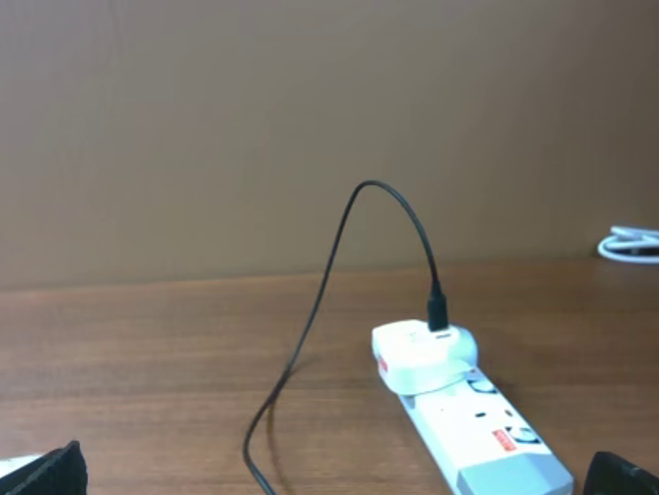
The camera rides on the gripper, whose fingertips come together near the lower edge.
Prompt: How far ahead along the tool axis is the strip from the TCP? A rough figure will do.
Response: 7 inches

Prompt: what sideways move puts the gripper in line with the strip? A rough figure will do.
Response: right 4 inches

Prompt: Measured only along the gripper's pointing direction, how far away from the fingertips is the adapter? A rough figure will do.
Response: 9 inches

